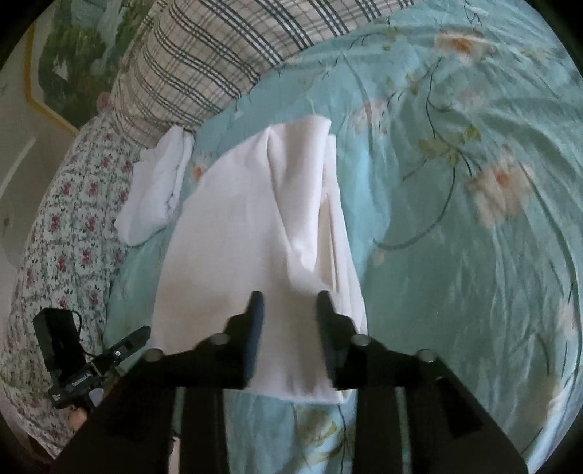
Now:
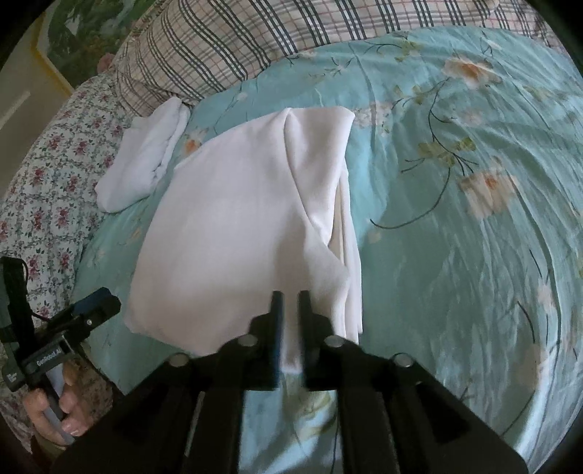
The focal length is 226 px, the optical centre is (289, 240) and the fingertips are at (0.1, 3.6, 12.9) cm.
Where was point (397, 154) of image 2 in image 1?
[397, 158]
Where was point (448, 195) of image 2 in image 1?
[454, 201]
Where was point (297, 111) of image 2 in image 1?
[278, 128]
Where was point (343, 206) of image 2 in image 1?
[334, 226]
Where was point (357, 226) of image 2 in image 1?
[358, 248]
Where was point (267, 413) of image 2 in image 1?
[281, 438]
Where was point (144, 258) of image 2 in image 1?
[162, 289]
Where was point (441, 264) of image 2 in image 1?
[447, 289]
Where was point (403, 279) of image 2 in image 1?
[407, 308]
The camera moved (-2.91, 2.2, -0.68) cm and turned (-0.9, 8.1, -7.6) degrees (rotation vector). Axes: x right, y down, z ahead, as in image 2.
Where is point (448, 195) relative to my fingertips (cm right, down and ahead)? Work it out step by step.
Same point in image 1: (454, 201)
Lens distortion: too large to triangulate
Depth by eye ≈ 14.8 cm
Right of the camera ≈ 13.0 cm
Down from the camera ≈ -3.7 cm
Offset = (right, down, depth) − fingertips = (13.0, -3.7, 14.8) − (0.1, 3.6, 12.9) = (12.9, -7.3, 1.9) cm
Between the fingers? no
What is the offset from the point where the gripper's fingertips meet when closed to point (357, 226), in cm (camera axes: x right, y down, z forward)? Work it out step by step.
Same point in image 1: (358, 248)
Lens distortion: small
Corrected for the turn = (358, 248) rotated by (0.9, -8.1, 7.6) degrees = (323, 251)
Parallax in x = 323 − 357 = -34 px
Pixels from centre = 323 − 289 = 34 px
Depth = (focal length × move right − pixels from centre × move ahead) ÷ parallax = (226 × (-2.91) − 34 × (-0.68)) ÷ (-34) = (-657.66 − (-23.12)) ÷ (-34) = -634.54 ÷ (-34) = 18.7 cm
Right of the camera ≈ 5.8 cm
Down from the camera ≈ -1.2 cm
Offset = (right, down, depth) − fingertips = (5.8, -1.2, 18.7) − (0.1, 3.6, 12.9) = (5.7, -4.8, 5.8) cm
Between the fingers? no
